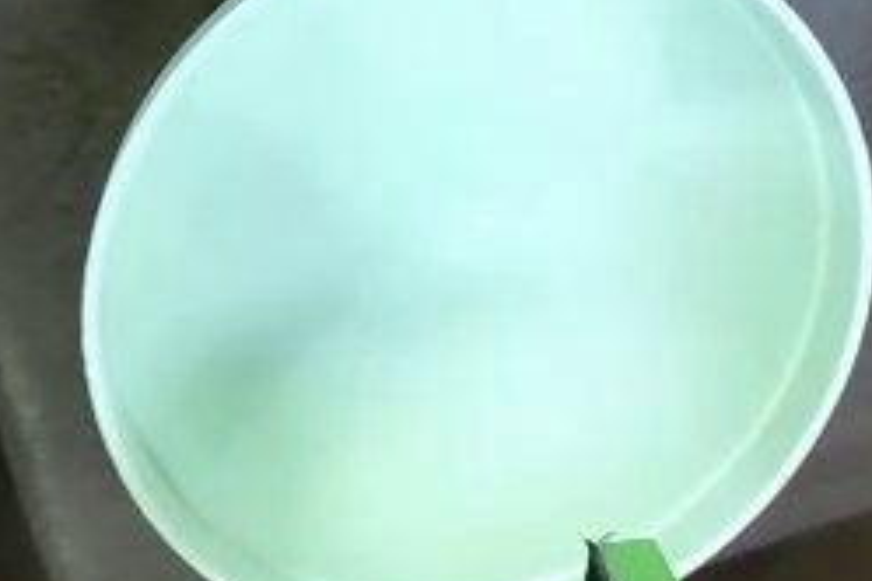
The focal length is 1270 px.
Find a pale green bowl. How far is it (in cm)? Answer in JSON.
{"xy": [478, 267], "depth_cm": 21.5}
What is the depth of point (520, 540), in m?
0.20
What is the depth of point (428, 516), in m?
0.20
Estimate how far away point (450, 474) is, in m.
0.21
